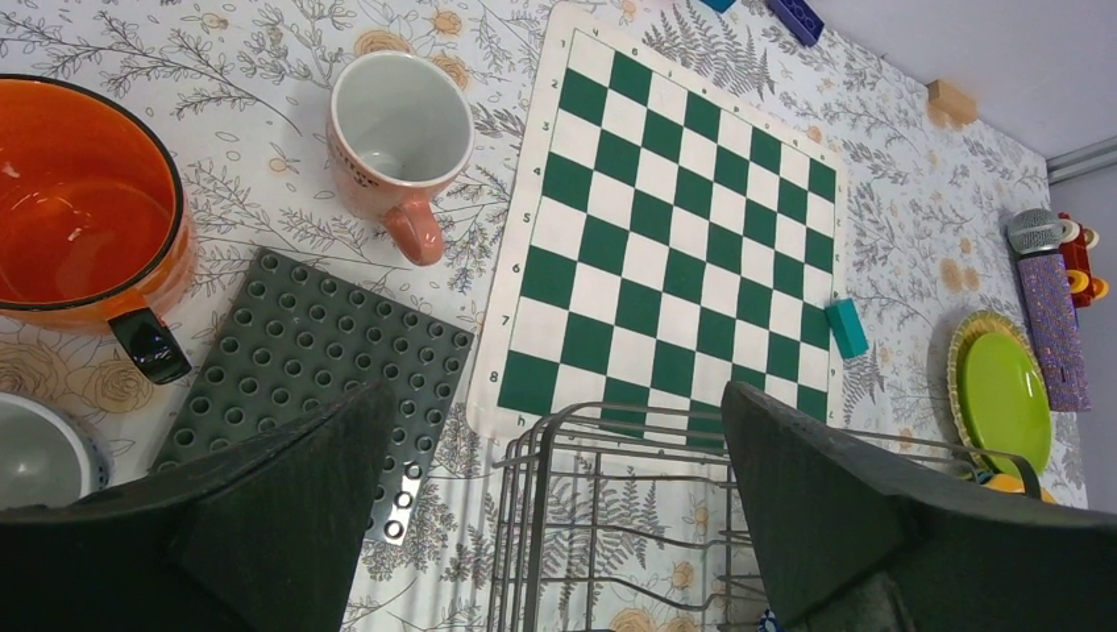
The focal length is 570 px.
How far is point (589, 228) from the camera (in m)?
0.408
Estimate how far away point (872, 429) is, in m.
0.512
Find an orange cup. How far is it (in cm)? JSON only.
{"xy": [99, 249], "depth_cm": 27.3}
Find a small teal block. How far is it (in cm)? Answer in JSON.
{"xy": [843, 316], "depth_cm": 49.9}
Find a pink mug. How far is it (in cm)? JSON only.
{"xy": [401, 117], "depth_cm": 31.4}
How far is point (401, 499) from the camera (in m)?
0.310
